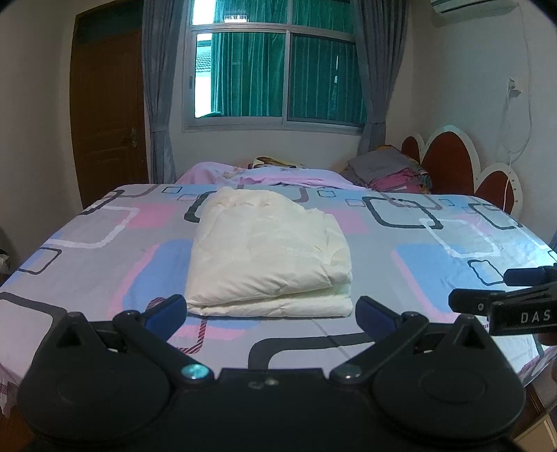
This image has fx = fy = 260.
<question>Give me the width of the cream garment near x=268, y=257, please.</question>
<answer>28.7cm</answer>
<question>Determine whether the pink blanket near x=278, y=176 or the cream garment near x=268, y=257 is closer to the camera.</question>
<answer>The cream garment</answer>
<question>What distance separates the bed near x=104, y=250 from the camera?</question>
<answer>49.1cm</answer>
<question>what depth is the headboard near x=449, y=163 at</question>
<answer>149.9cm</answer>
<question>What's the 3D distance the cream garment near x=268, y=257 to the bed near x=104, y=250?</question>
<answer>38.1cm</answer>
